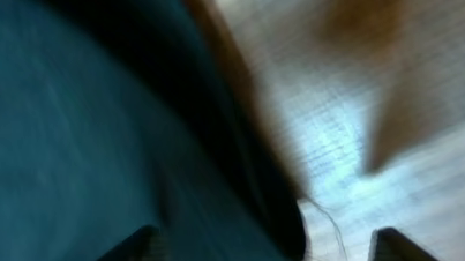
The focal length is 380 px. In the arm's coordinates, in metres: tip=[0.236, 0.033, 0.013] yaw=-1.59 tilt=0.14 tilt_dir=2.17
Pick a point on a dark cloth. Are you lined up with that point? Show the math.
Dark cloth: pixel (79, 138)
Spot straight below the gripper: (274, 190)
Gap right in the image ≈ -0.057 m
Gap up in the image ≈ 0.016 m
Image right, in the arm's axes = (cos(yaw), sin(yaw)) = (cos(-1.59), sin(-1.59)) = (-0.019, -1.000)
Image up, in the arm's axes = (-sin(yaw), cos(yaw)) = (1.000, -0.019)
Move = gap right × image right + gap up × image up = -0.057 × (-0.019, -1.000) + 0.016 × (1.000, -0.019) = (0.017, 0.057) m
New position = tip + move = (0.236, 0.033) + (0.017, 0.057) = (0.253, 0.090) m
Distance to move = √(0.017² + 0.057²) = 0.059 m
Lined up (within 0.02 m)? 0.059 ≥ 0.02, so no
